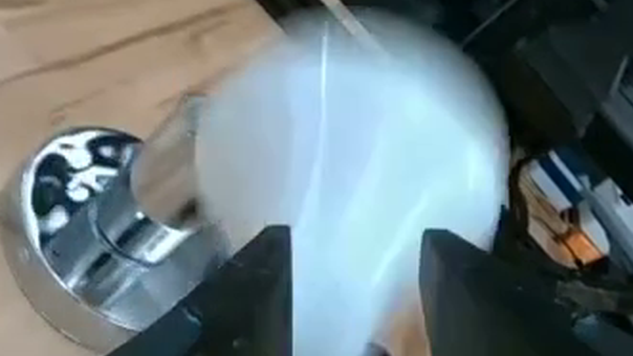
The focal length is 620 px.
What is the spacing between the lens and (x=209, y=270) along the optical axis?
268 mm

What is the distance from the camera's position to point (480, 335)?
79 mm

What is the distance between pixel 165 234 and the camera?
0.240 metres

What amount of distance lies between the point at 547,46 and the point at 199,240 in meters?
0.338

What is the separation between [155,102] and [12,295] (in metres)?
0.152

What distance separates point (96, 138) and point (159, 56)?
0.118 meters

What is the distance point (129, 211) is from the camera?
0.235 meters

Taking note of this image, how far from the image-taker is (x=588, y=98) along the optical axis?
0.482 m

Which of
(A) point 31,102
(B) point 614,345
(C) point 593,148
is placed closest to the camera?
(B) point 614,345

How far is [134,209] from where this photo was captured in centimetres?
23.4

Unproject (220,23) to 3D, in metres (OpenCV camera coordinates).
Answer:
(-0.071, -0.114, 0.450)

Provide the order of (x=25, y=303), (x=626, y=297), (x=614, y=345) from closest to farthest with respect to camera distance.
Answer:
(x=614, y=345) < (x=25, y=303) < (x=626, y=297)

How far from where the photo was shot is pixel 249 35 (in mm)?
474

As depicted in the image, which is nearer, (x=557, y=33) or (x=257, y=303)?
(x=257, y=303)

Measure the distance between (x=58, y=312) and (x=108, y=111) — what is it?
0.121m

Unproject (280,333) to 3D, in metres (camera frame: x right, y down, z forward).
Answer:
(-0.005, 0.021, 0.084)

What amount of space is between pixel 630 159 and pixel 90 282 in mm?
833

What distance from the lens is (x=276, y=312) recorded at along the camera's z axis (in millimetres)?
81

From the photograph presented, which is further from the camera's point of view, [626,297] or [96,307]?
[626,297]

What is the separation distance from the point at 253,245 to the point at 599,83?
45.6 centimetres

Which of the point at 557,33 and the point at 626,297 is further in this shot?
the point at 626,297

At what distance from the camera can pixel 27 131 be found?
0.864ft

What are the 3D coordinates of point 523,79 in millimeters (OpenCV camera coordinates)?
(162, -78, 493)
